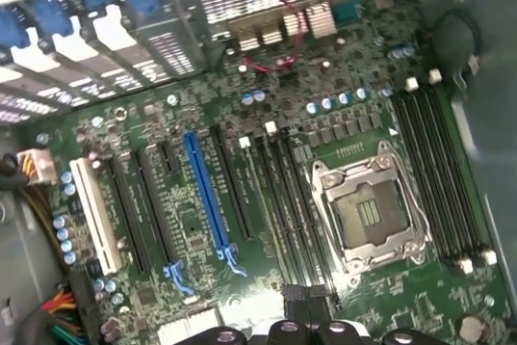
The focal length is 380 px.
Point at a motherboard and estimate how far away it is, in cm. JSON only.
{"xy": [232, 183], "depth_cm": 28.6}
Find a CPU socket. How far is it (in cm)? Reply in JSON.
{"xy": [365, 198], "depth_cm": 30.0}
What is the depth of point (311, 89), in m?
0.302
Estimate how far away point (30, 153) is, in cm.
26.2
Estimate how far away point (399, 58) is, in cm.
30.8
